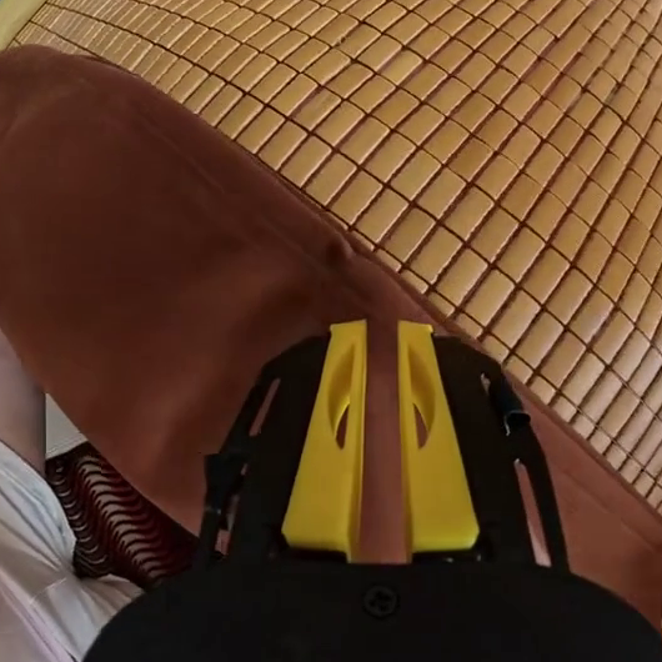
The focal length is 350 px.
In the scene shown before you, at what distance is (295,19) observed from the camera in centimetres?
26.0

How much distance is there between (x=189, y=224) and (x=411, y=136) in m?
0.182

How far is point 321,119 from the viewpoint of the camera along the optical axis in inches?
10.17

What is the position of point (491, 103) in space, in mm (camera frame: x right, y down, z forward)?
(129, -194, 237)

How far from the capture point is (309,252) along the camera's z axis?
23.1cm

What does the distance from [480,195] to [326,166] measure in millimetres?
122

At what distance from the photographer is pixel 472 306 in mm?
241

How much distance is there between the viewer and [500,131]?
0.237 meters

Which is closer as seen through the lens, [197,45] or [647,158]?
[647,158]

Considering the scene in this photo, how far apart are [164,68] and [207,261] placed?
230 mm

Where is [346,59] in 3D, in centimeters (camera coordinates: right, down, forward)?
(0.5, -23.7, 25.4)

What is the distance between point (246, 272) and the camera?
23.8cm

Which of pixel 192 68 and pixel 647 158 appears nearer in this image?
pixel 647 158

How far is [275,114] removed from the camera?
26.2 cm

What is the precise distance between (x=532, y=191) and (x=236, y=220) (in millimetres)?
226

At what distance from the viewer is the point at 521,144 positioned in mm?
234

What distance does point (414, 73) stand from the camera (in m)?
0.247

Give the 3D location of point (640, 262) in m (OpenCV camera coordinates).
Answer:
(0.257, -0.058, 0.215)

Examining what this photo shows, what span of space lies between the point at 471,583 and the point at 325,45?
1.200 feet

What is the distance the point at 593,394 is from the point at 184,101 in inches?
17.14
